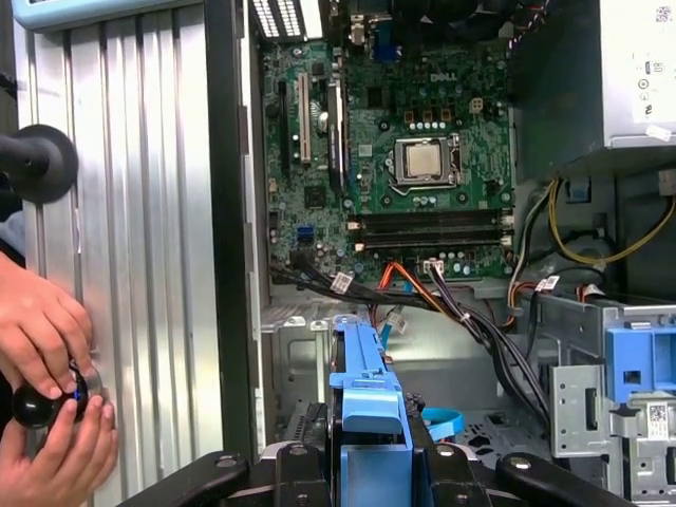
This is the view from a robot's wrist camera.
**what depth is the spot at [232, 318] at
A rough figure will do.**
About 0.27 meters.

**How far off is the spot at [340, 70] from whoever took this picture? A rough figure will do.**
It's about 0.36 meters away.

**Could you work out the distance between the spot at [340, 70] and the spot at [576, 397]? A rough figure will do.**
I get 0.31 meters.

**What's the 3D distance the spot at [121, 388] to the spot at [659, 488]? A rough figure will do.**
Best guess: 0.48 meters.

**Which one is less deep in the scene, the spot at [659, 488] or the spot at [121, 388]?**
the spot at [659, 488]

